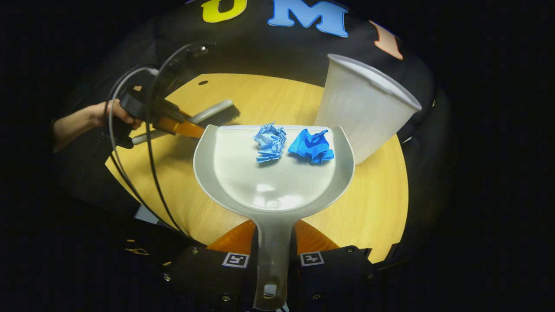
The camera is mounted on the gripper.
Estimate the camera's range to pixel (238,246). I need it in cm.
8.5

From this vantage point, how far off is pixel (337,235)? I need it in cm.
22.1

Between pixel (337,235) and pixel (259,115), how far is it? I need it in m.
0.370

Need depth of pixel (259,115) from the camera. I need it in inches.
14.0

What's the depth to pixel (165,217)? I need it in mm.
222

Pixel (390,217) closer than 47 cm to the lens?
Yes

